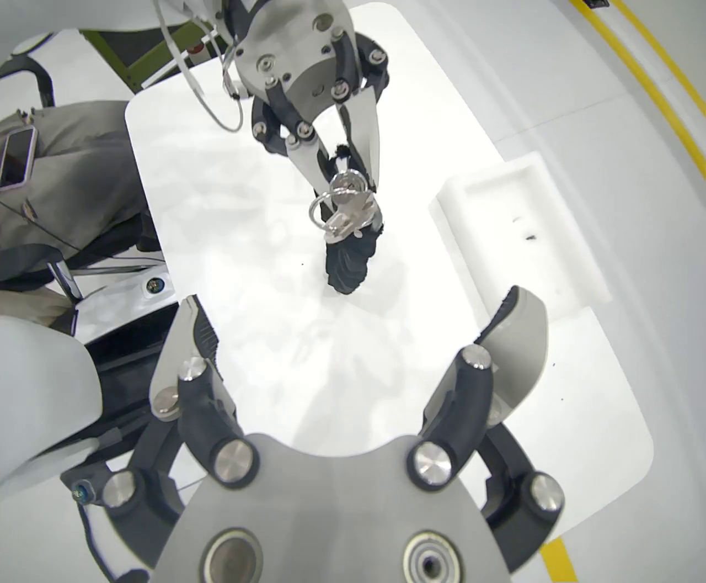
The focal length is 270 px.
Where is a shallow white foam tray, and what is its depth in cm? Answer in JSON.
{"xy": [513, 231], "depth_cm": 41.5}
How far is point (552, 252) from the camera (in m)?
0.403
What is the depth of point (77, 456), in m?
0.361
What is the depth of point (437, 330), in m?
0.403
